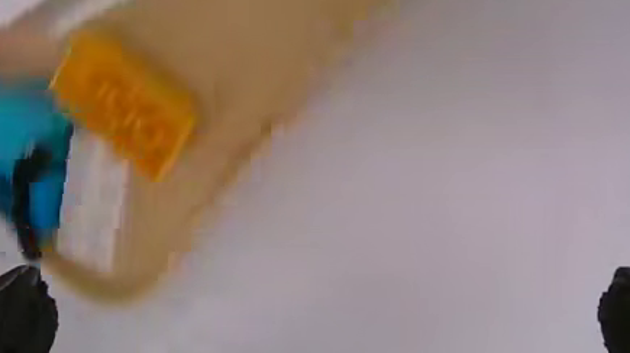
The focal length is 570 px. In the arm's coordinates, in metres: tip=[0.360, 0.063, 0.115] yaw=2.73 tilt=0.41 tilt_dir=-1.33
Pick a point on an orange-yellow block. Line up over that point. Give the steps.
Orange-yellow block: pixel (125, 101)
Going straight down, the gripper lands at: (411, 133)
Offset right in the picture ~ -0.122 m
Offset up in the picture ~ 0.012 m
Picture right, in the arm's axes = (cos(yaw), sin(yaw)) = (cos(2.73), sin(2.73)) = (-0.916, 0.400)
Picture up, in the arm's axes = (-sin(yaw), cos(yaw)) = (-0.400, -0.916)
Move = offset right * picture right + offset up * picture up = -0.122 * (-0.916, 0.400) + 0.012 * (-0.400, -0.916) = (0.107, -0.060) m
Target = tip + move = (0.360, 0.063) + (0.107, -0.060) = (0.467, 0.003) m
Length of the move = sqrt(0.107**2 + (-0.060)**2) = 0.123 m
Lined up to begin with (within 0.02 m)? 0.123 >= 0.02, so no
